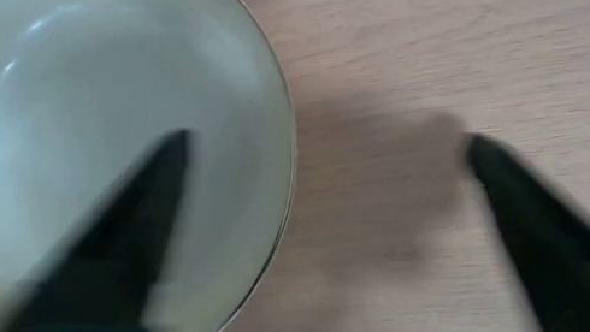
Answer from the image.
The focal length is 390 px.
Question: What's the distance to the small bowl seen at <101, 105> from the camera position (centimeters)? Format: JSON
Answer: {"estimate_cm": 14.4}

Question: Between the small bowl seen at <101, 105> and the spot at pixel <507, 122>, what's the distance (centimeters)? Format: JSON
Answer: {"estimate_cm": 13.7}

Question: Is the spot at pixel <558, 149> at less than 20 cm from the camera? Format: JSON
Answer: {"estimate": true}

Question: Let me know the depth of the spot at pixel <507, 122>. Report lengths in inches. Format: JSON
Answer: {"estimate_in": 4.6}

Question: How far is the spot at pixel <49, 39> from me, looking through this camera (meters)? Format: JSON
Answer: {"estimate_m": 0.144}

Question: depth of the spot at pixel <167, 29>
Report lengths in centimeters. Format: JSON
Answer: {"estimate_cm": 13.7}

